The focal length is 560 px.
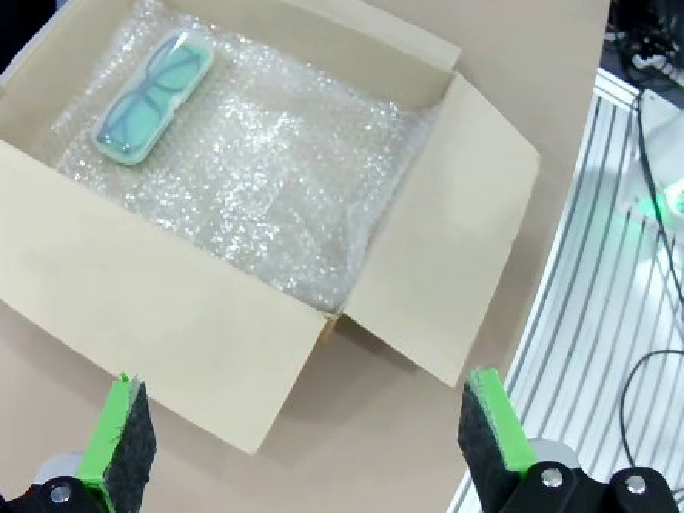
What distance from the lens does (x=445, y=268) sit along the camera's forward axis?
1.446ft

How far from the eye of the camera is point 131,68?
21.25 inches

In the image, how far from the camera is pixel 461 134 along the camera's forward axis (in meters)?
0.47

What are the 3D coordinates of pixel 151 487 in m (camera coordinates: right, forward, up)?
(-0.159, 0.433, -0.201)

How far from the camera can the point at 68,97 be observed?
51.3cm

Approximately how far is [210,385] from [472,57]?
1.526ft

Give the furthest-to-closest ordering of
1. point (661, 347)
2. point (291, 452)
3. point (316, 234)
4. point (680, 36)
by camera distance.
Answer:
point (680, 36) > point (661, 347) > point (316, 234) > point (291, 452)

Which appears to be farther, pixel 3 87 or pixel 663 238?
pixel 663 238

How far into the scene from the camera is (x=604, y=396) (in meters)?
0.66

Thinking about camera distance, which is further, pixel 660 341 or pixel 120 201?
pixel 660 341

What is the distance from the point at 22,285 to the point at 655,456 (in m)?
0.77

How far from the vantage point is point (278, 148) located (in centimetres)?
53.8

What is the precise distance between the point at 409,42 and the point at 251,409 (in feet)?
1.18

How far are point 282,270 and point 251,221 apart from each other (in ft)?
0.18

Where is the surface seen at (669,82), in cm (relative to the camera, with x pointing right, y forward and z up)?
(128.0, 183.2, 64.7)

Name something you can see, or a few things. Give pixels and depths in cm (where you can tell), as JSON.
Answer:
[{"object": "mint-green glasses case", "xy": [153, 94]}, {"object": "open cardboard box", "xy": [134, 304], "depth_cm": 41.1}]

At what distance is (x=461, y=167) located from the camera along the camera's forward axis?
1.509 ft

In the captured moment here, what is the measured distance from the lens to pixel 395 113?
557mm
